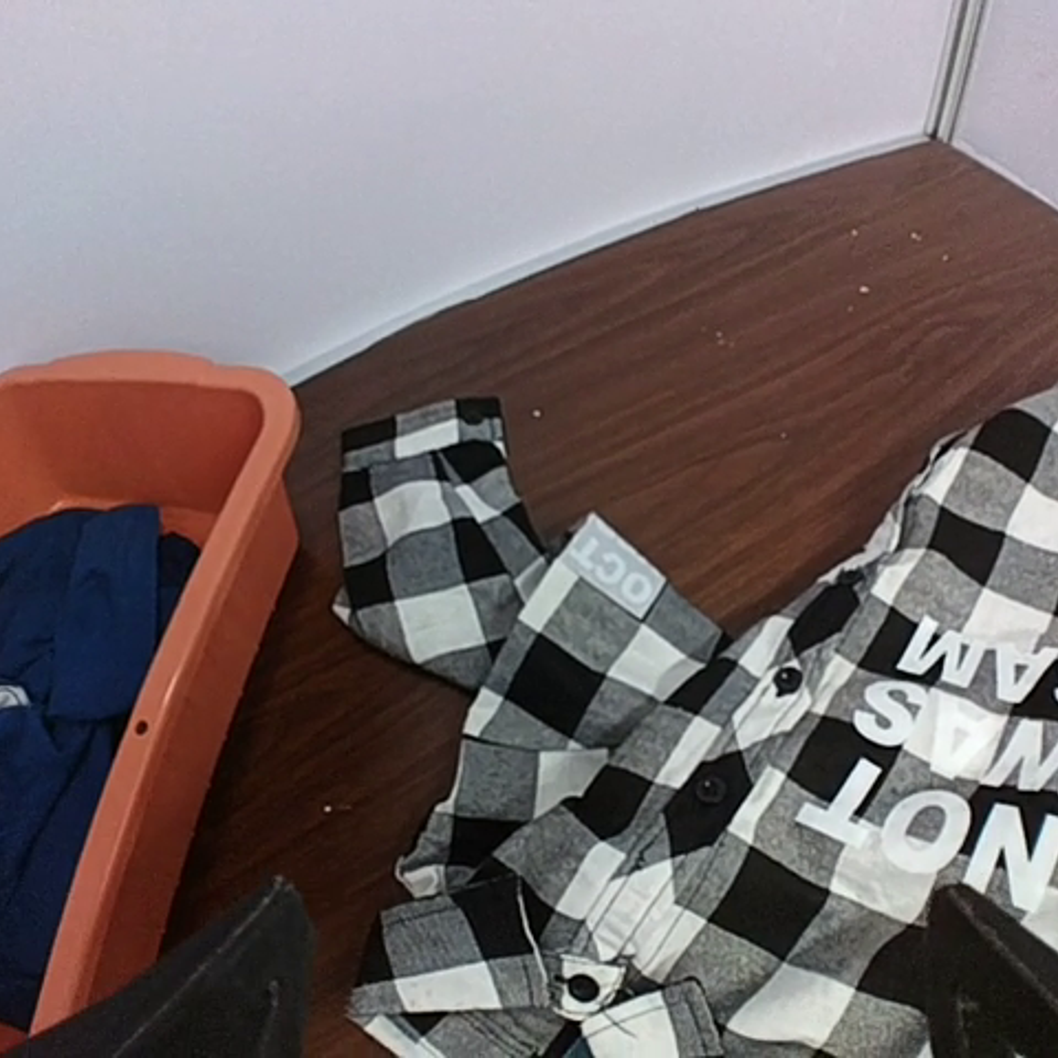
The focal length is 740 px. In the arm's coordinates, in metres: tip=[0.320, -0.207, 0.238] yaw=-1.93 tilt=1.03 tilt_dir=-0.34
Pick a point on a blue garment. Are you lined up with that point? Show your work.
Blue garment: at (69, 600)
Going straight down, the gripper lands at: (626, 980)
Gap right in the picture ≈ -0.302 m
Gap up in the picture ≈ 0.154 m
Picture right, in the arm's axes = (cos(yaw), sin(yaw)) = (cos(-1.93), sin(-1.93)) = (-0.352, -0.936)
Picture up, in the arm's axes = (-sin(yaw), cos(yaw)) = (0.936, -0.352)
Move = gap right * picture right + gap up * picture up = -0.302 * (-0.352, -0.936) + 0.154 * (0.936, -0.352) = (0.250, 0.228) m
Goal = tip + move = (0.320, -0.207) + (0.250, 0.228) = (0.570, 0.021) m
Length of the move = sqrt(0.250^2 + 0.228^2) = 0.338 m
Lined up (within 0.02 m)? 0.338 >= 0.02, so no
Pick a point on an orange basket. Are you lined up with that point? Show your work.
Orange basket: at (186, 435)
Going straight down, the gripper lands at: (626, 980)
Gap right in the picture ≈ -0.245 m
Gap up in the picture ≈ 0.249 m
Picture right, in the arm's axes = (cos(yaw), sin(yaw)) = (cos(-1.93), sin(-1.93)) = (-0.352, -0.936)
Picture up, in the arm's axes = (-sin(yaw), cos(yaw)) = (0.936, -0.352)
Move = gap right * picture right + gap up * picture up = -0.245 * (-0.352, -0.936) + 0.249 * (0.936, -0.352) = (0.319, 0.142) m
Goal = tip + move = (0.320, -0.207) + (0.319, 0.142) = (0.639, -0.065) m
Length of the move = sqrt(0.319^2 + 0.142^2) = 0.349 m
Lined up (within 0.02 m)? 0.349 >= 0.02, so no
